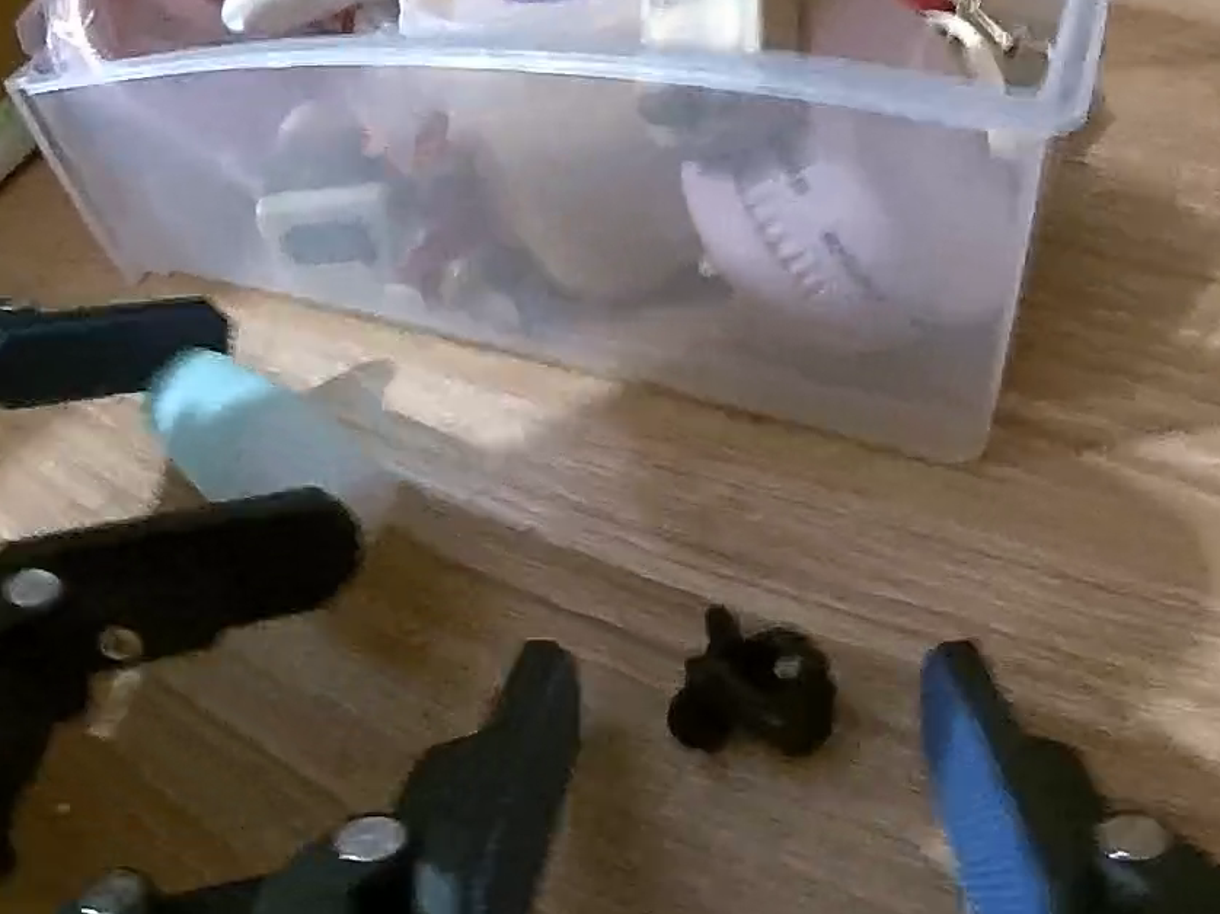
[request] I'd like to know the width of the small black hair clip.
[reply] 0.022 m
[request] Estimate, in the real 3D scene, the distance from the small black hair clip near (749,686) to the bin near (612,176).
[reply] 0.075 m
